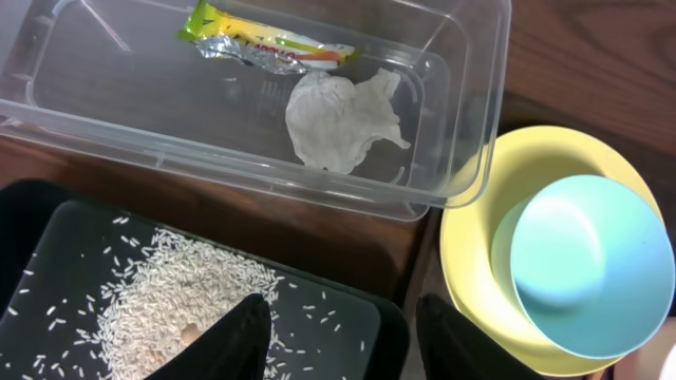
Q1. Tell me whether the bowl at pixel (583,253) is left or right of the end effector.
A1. I'm going with right.

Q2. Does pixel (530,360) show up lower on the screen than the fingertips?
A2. Yes.

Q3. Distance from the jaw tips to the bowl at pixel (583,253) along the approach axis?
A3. Roughly 15.4 cm ahead of the tips.

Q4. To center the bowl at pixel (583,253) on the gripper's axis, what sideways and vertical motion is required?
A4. The gripper should go 19.7 cm right and 9.4 cm down.

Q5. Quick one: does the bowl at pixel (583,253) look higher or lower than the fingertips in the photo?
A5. The bowl at pixel (583,253) is higher in the photo.

